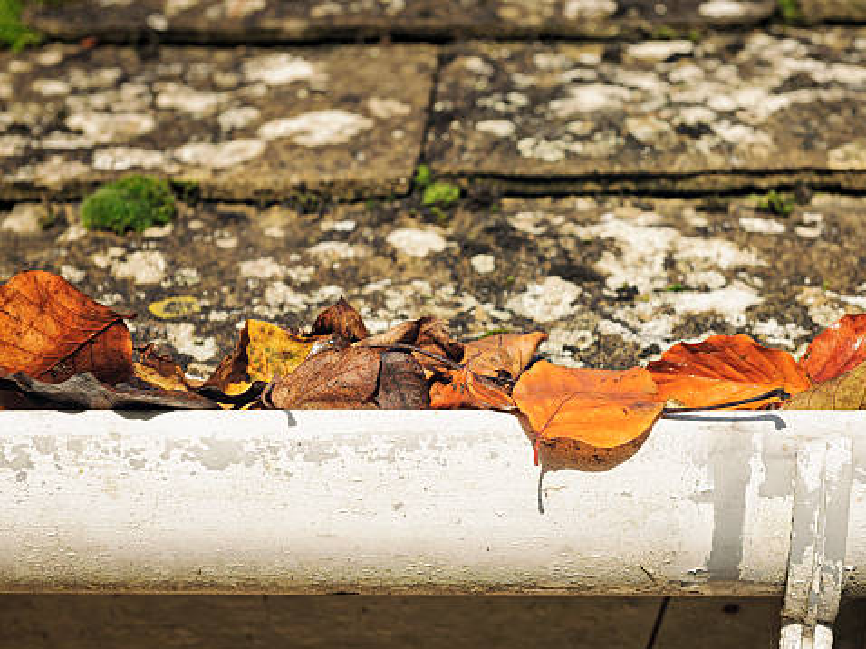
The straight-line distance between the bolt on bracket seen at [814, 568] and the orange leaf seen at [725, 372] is 12.4 cm.
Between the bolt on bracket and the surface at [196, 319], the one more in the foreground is the bolt on bracket.
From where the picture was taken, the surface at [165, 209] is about 93.9 cm away.
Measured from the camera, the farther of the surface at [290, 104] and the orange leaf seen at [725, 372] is the surface at [290, 104].
